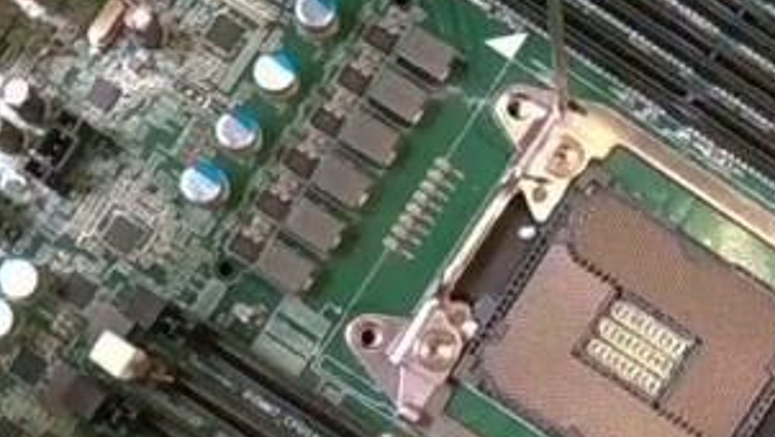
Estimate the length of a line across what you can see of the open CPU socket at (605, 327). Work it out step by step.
Physical span ≈ 5.9 cm
Endpoints: (516, 270), (758, 425)
Span in the image = √((758 − 516)² + (425 − 270)²) = 287 px
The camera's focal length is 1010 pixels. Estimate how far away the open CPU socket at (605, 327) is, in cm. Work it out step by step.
Distance from the camera = focal length × physical span ÷ span in the image = 1010 × 5.9 ÷ 287 = 20.8 cm
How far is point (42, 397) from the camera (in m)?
0.21
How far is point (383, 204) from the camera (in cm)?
20.9
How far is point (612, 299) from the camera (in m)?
0.21
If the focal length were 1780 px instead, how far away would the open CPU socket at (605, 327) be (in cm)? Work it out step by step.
Distance from the camera = focal length × physical span ÷ span in the image = 1780 × 5.9 ÷ 287 = 36.6 cm
